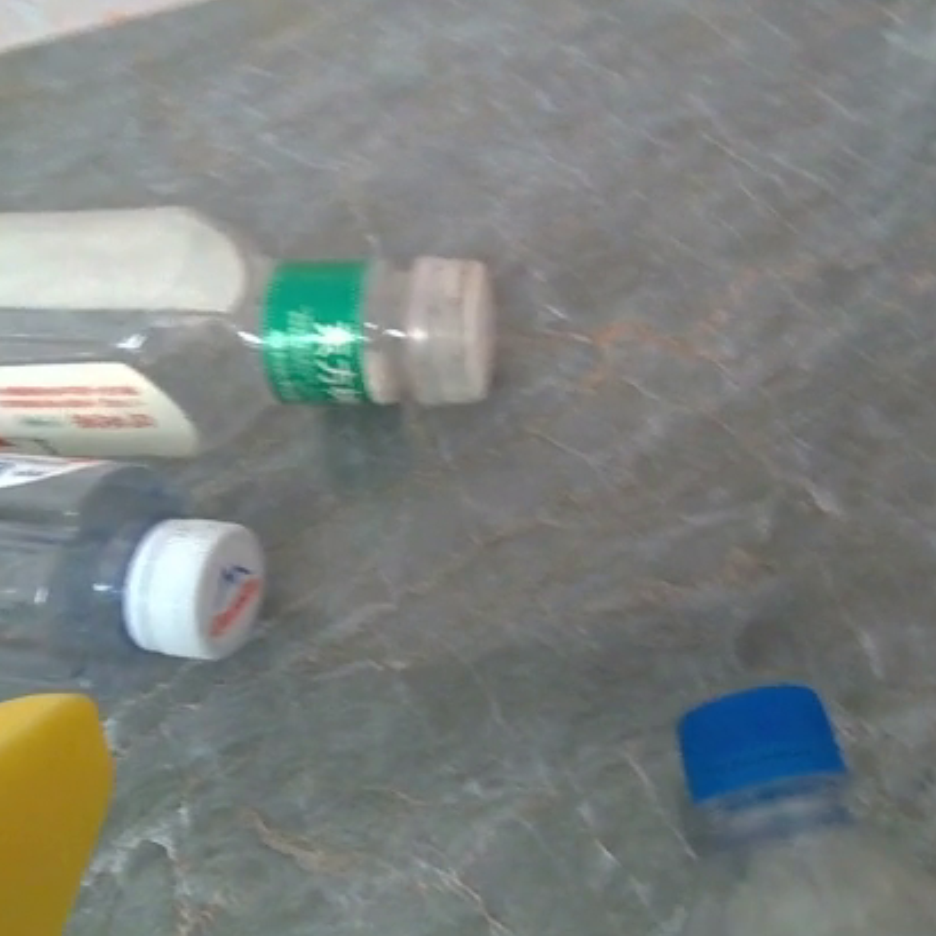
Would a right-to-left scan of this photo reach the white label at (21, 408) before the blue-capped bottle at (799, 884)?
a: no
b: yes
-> a
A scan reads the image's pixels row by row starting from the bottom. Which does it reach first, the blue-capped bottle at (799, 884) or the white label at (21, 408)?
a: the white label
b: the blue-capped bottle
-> b
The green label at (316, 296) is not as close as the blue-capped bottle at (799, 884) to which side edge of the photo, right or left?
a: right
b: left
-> a
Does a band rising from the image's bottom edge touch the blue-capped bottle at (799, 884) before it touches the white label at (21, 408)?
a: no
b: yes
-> b
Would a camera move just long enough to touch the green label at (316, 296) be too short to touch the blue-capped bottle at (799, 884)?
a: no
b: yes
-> a
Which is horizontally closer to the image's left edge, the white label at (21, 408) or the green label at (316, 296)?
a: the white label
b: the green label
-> a
